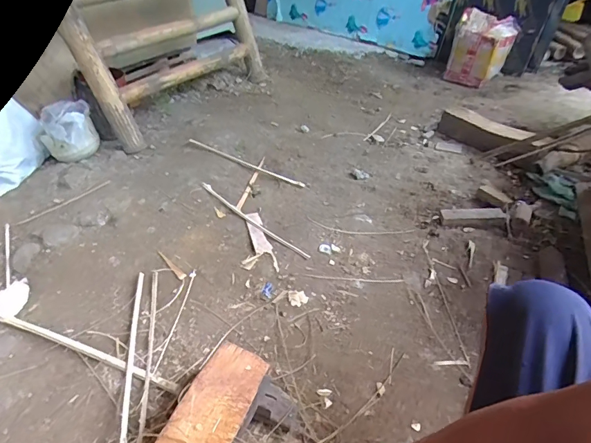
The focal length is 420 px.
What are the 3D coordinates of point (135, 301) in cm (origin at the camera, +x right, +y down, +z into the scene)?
(-38.1, 19.0, 99.3)

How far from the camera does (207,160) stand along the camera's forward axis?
1.507 m

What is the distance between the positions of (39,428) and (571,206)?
5.027ft

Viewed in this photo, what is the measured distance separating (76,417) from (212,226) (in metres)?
0.606

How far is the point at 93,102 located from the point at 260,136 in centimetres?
62.4

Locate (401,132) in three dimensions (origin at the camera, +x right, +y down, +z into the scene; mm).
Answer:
(491, -411, 1929)

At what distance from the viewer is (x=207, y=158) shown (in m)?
1.514

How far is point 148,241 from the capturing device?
1180 millimetres

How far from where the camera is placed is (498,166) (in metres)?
1.671

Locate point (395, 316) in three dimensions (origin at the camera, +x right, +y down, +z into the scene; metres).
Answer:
(0.239, 0.228, 0.998)

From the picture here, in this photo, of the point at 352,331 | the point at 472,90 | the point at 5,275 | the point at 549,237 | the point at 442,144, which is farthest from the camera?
the point at 472,90

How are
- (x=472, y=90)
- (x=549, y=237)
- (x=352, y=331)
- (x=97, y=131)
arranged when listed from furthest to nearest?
1. (x=472, y=90)
2. (x=97, y=131)
3. (x=549, y=237)
4. (x=352, y=331)

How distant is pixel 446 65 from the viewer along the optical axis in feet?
7.936

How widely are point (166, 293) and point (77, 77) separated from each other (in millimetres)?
933

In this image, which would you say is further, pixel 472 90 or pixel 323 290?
pixel 472 90

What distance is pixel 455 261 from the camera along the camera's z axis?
3.935ft

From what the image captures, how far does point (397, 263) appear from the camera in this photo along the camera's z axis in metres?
1.162

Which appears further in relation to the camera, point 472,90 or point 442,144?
point 472,90

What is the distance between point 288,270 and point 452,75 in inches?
75.66

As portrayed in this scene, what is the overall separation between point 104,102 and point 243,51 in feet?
2.376

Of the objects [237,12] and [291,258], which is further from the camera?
[237,12]

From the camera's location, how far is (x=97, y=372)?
83.7cm

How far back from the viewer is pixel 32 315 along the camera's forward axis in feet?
3.140
